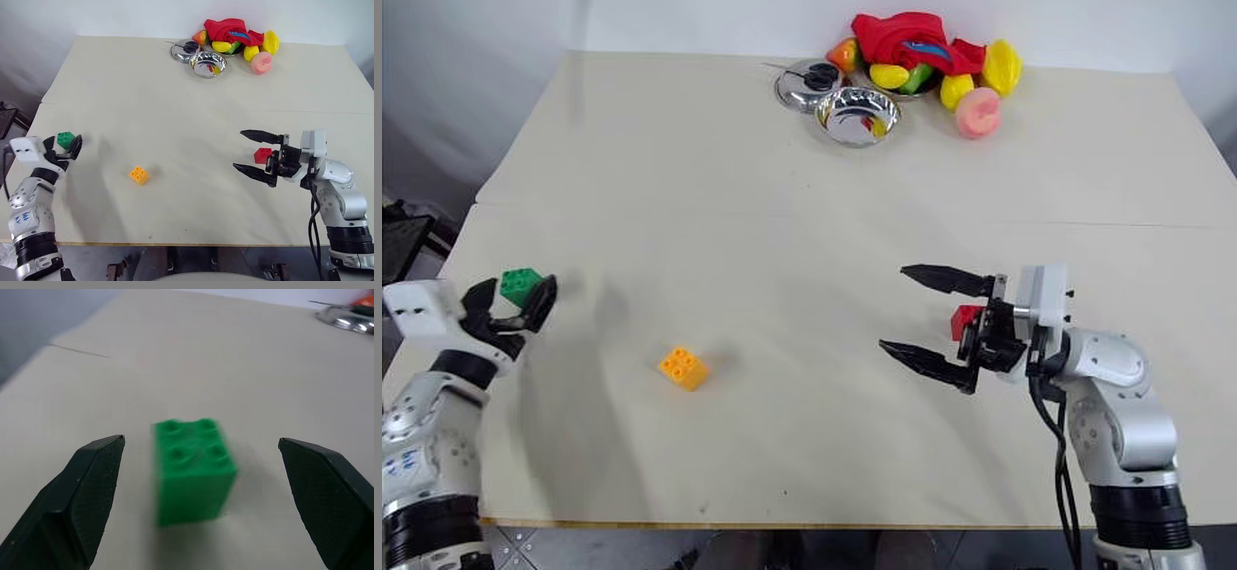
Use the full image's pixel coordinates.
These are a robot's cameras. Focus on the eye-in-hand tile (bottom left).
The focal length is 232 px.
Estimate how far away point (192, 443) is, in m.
0.112
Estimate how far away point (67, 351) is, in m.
0.261
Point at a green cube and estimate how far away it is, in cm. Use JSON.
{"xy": [193, 467], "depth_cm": 9.9}
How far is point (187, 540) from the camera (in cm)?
11.0
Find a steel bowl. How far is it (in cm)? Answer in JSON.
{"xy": [349, 319], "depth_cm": 47.6}
